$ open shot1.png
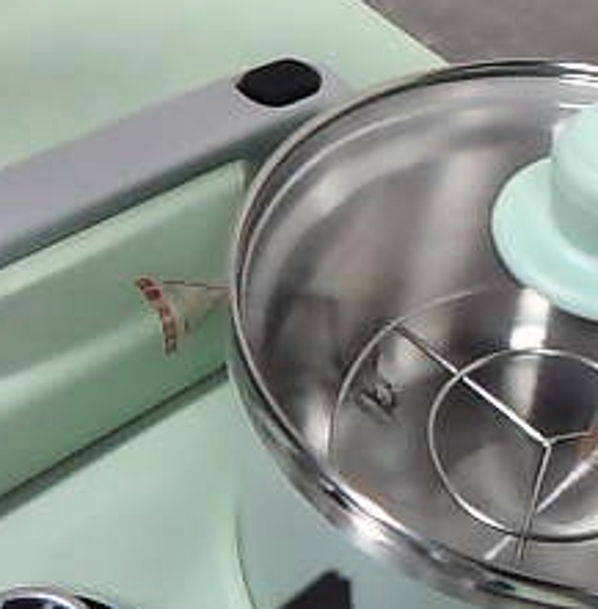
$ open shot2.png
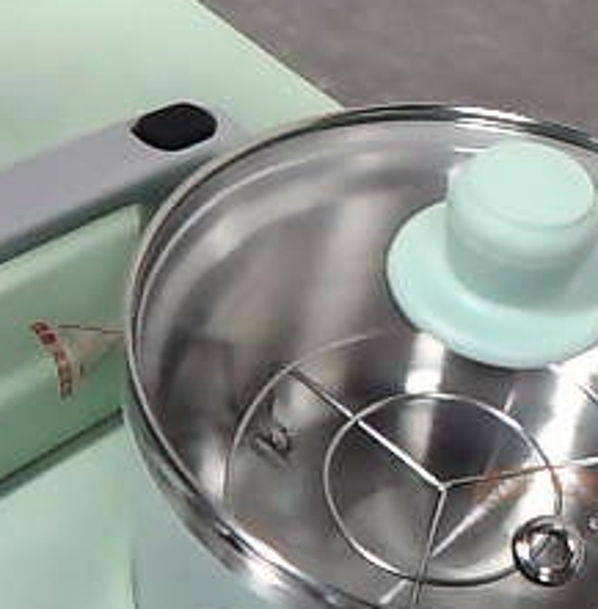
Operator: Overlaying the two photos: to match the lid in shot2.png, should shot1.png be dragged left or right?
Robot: Left
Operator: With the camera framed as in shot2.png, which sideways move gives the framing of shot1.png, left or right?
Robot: Left
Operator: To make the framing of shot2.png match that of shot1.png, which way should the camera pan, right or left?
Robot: Left
